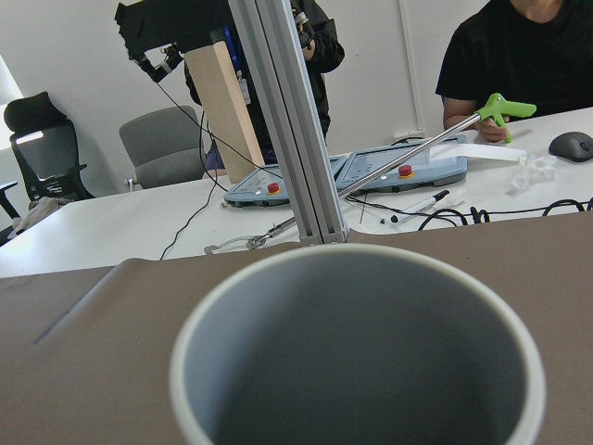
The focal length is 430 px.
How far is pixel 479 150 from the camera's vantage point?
0.963 meters

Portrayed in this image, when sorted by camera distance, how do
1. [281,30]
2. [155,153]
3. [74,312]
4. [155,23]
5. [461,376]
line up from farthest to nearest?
1. [155,153]
2. [155,23]
3. [74,312]
4. [281,30]
5. [461,376]

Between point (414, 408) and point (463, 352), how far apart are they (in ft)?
0.118

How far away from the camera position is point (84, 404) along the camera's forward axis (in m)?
0.463

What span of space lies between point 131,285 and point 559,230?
23.86 inches

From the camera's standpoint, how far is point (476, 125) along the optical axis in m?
1.059

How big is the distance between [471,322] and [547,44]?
1319mm

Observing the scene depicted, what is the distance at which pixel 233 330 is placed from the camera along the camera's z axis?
124mm

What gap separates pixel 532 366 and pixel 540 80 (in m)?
1.328

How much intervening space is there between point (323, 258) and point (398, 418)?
66 millimetres

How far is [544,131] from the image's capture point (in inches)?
40.55

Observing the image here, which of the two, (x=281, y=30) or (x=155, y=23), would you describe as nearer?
(x=281, y=30)

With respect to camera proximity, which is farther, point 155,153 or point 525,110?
point 155,153

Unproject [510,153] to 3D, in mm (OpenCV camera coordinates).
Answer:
(466, -148, 936)

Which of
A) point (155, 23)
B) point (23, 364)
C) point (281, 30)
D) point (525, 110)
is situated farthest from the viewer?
point (155, 23)

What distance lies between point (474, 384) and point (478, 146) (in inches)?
37.77

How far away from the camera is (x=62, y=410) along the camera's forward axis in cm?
46.3

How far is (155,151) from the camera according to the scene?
238.5cm

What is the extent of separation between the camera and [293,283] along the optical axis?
13.3 cm

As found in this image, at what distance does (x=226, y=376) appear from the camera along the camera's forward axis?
0.399 ft

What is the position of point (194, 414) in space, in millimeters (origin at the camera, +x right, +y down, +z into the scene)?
(-23, 43, 96)

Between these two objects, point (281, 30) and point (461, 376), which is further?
point (281, 30)

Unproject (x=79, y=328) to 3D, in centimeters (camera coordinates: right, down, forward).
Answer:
(-30.8, 15.2, 60.3)
